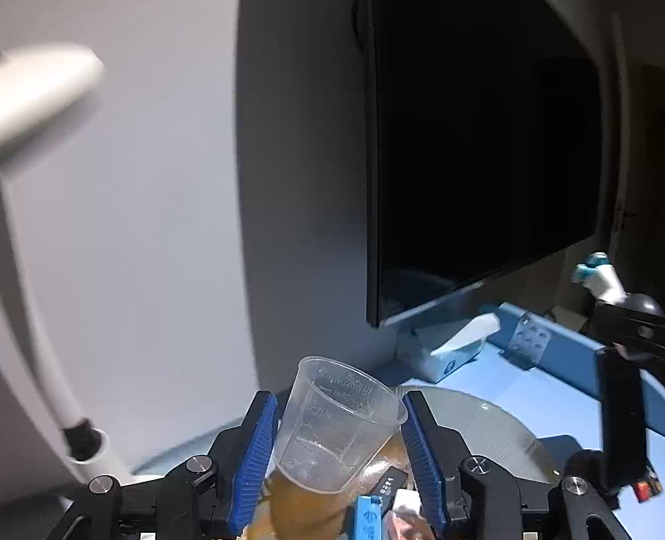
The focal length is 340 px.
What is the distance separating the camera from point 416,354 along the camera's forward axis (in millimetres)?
479

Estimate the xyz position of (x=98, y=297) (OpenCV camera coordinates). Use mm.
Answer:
(-224, 20, 270)

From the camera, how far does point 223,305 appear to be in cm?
35.9

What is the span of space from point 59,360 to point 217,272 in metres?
0.196

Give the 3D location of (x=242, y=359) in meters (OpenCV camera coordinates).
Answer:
(-0.109, 0.106, 0.390)

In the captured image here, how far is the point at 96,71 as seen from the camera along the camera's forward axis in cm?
21.6

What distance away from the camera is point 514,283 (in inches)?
31.29

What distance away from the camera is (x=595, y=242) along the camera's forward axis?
136.5 cm

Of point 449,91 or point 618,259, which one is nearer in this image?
point 449,91

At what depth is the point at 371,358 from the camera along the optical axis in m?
0.531

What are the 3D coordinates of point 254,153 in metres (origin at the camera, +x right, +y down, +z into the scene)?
(-0.081, -0.124, 0.338)

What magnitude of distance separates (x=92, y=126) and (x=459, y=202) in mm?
405

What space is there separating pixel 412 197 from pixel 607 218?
5.308ft

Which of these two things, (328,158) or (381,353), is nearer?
(328,158)

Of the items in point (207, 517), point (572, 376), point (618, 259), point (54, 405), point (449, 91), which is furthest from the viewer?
point (618, 259)

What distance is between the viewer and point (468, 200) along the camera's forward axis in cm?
40.6

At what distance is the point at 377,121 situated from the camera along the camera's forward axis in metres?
0.290

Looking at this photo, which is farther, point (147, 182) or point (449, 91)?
point (449, 91)

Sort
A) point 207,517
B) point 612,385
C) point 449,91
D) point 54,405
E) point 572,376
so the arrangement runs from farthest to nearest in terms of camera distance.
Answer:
point 572,376, point 449,91, point 612,385, point 54,405, point 207,517

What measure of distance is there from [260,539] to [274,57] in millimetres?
490

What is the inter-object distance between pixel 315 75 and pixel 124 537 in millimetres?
420

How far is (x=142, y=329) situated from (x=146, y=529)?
0.945ft

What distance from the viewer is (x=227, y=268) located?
0.353 m
